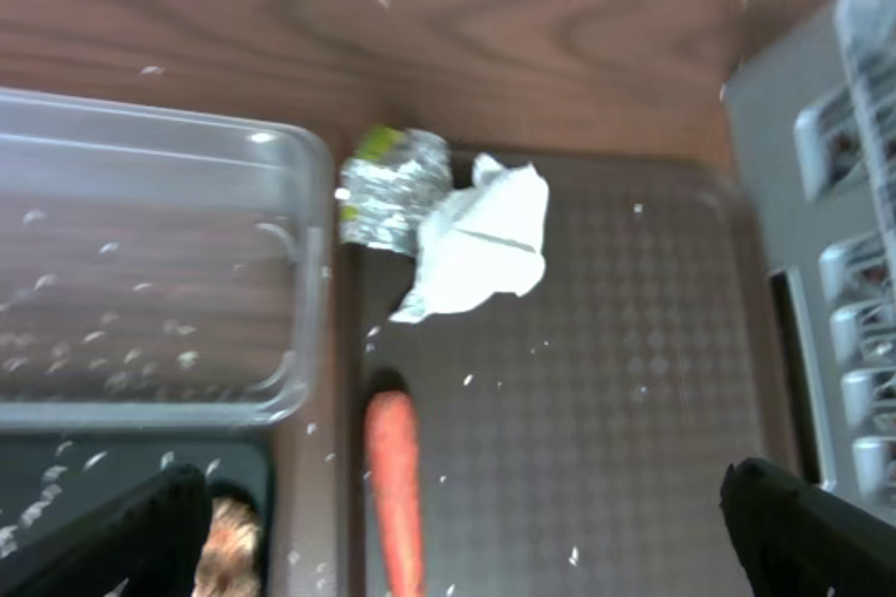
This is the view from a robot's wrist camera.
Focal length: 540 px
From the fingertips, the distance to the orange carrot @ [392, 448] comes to 8 in.
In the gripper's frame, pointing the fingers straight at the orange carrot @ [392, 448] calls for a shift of 2 in to the left and 5 in down.
